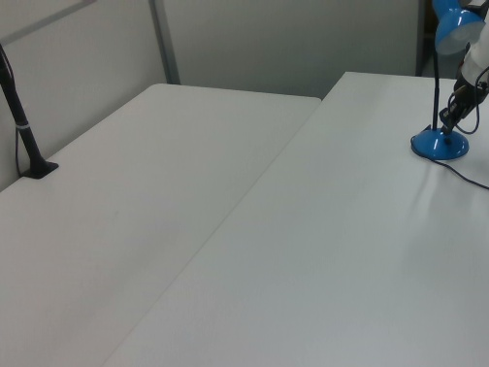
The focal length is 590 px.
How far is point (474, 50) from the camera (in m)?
1.216
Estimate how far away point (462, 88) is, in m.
1.283
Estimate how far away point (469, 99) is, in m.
1.288
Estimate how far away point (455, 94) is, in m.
1.306
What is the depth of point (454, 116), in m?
1.363
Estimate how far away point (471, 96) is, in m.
1.280
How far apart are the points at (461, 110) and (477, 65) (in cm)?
13.7
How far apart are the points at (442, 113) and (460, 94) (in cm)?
5.6
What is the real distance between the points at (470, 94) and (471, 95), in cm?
0.3
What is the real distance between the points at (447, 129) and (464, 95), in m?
0.130
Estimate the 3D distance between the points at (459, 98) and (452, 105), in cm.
2.6
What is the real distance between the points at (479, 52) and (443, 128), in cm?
23.8
